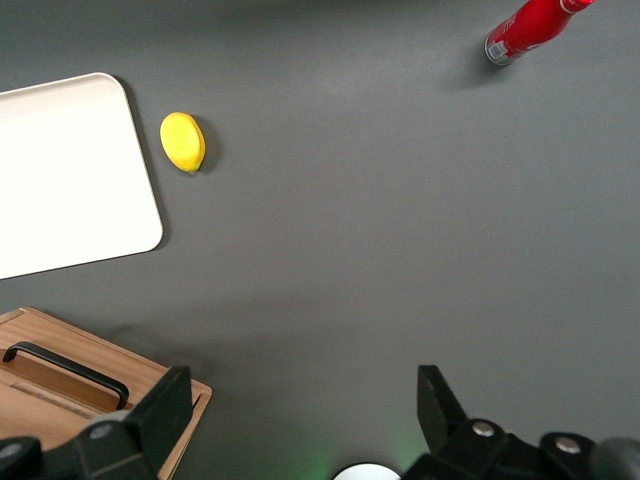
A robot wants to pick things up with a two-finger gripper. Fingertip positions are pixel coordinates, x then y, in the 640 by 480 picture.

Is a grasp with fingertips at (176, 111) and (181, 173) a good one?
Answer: Yes

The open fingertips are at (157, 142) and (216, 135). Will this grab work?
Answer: Yes

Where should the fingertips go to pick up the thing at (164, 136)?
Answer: [[187, 112], [187, 174]]

